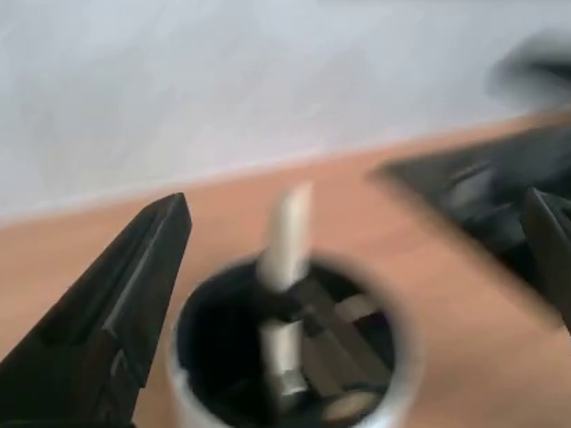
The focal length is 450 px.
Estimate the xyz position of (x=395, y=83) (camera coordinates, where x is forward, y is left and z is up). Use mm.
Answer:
(914, -227, 268)

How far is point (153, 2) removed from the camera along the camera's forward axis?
629 millimetres

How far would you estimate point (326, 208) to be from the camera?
0.776m

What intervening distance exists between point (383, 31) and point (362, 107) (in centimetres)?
15.0

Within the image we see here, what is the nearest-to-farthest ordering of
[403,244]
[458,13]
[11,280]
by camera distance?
[11,280], [403,244], [458,13]

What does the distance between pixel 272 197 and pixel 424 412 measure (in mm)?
405

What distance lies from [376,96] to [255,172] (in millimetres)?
297

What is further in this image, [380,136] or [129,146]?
[380,136]

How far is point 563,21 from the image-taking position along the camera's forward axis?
1014mm

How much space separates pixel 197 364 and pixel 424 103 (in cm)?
85.7

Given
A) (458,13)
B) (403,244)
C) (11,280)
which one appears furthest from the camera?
(458,13)

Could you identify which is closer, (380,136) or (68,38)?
(68,38)

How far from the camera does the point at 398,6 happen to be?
81.2cm

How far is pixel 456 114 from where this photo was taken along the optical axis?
897 mm

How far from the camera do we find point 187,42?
67.9 centimetres

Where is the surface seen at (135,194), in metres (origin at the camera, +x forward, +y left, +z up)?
(0.750, 0.242, 0.031)

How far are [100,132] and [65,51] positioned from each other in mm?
123

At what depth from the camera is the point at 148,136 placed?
736 millimetres

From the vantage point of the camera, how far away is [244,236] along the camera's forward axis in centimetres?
68.1

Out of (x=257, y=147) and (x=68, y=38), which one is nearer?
(x=68, y=38)

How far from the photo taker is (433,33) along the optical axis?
0.885m

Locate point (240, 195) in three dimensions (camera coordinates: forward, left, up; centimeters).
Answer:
(76.9, 7.5, 3.0)

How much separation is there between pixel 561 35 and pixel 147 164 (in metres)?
1.015
